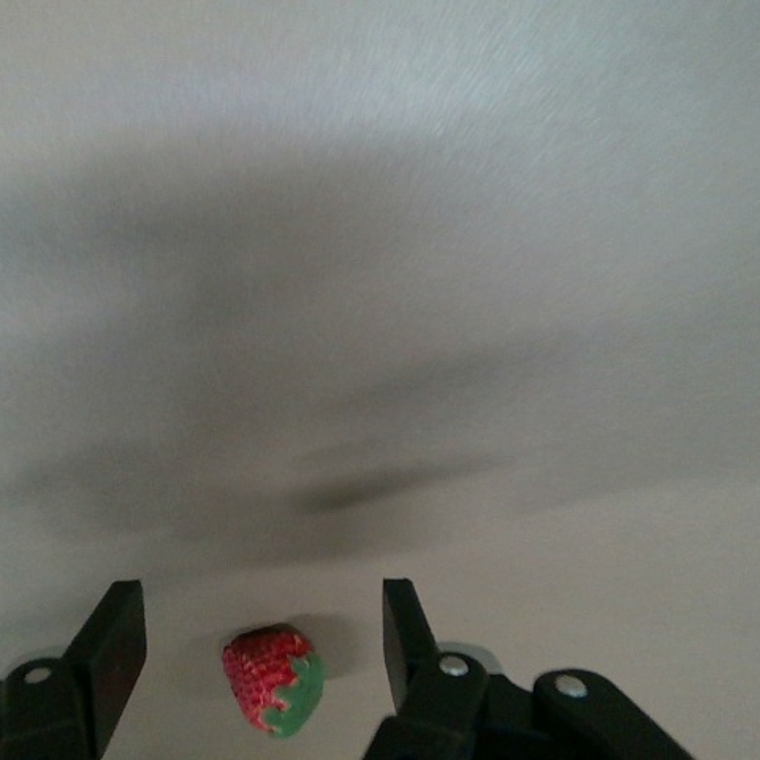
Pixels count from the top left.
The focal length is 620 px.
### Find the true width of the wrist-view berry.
33 mm

